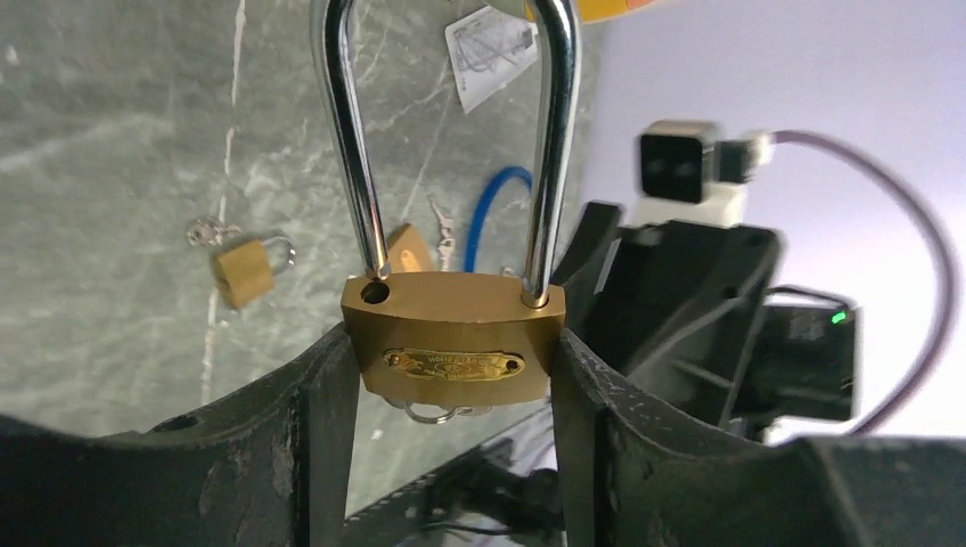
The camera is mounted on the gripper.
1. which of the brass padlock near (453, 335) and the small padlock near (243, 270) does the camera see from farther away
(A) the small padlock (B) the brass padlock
A
